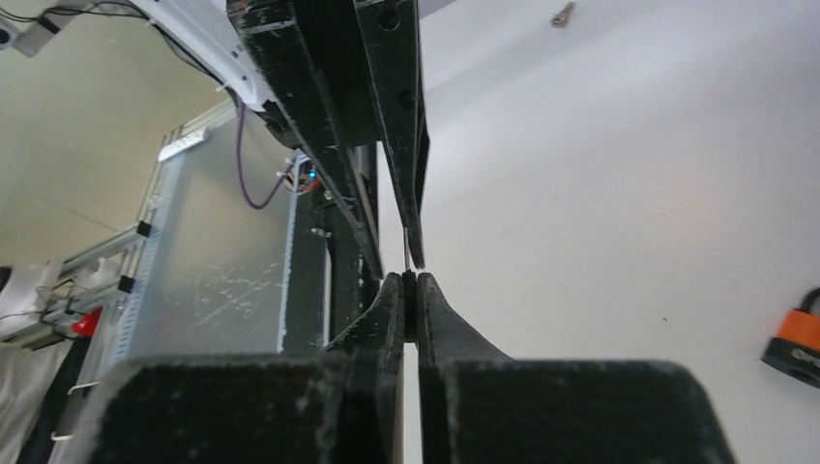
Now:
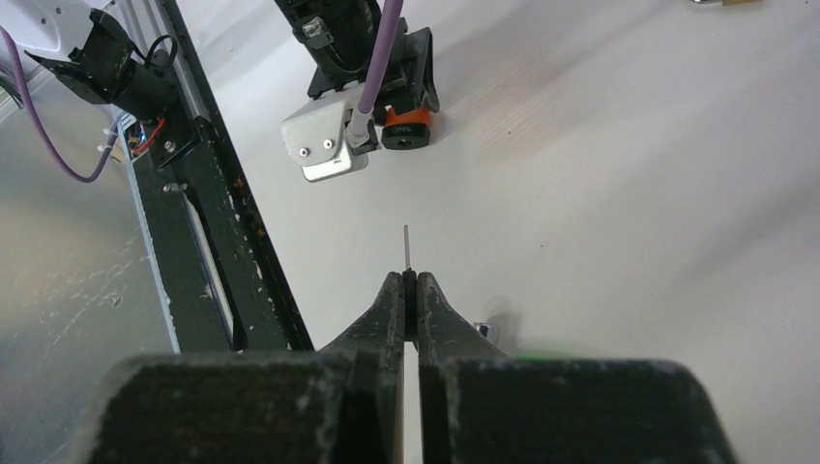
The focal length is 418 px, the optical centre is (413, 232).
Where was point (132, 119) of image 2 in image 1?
[309, 156]
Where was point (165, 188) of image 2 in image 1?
[313, 230]
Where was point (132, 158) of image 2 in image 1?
[298, 191]
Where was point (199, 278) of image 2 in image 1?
[313, 325]
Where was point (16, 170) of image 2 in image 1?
[219, 167]
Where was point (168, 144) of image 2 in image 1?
[327, 193]
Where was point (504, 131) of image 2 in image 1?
[640, 309]
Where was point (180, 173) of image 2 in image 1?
[329, 220]
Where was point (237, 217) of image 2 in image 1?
[360, 282]
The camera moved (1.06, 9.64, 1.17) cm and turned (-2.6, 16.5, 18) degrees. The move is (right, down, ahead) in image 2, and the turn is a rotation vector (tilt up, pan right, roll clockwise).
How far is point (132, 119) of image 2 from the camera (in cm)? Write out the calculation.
Same point in image 1: (309, 156)
Lens distortion: small
Without the rotation = (309, 156) rotated by (2.6, -16.5, -18) degrees = (142, 187)
Disparity in y = 187 - 119 = 68 px
Pixels from centre = 187 - 232 = -45 px
Depth = (focal length · move down - pixels from centre · move ahead) / disparity = (418 · 9.64 - (-45) · 1.17) / 68 = (4029.52 - (-52.65)) / 68 = 4082.17 / 68 = 60.0 cm
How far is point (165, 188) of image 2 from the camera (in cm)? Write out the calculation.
Same point in image 1: (313, 230)
Lens distortion: small
Without the rotation = (313, 230) rotated by (2.6, -16.5, -18) degrees = (176, 265)
Disparity in y = 265 - 188 = 77 px
Pixels from centre = 265 - 232 = 33 px
Depth = (focal length · move down - pixels from centre · move ahead) / disparity = (418 · 9.64 - 33 · 1.17) / 77 = (4029.52 - 38.61) / 77 = 3990.91 / 77 = 51.8 cm
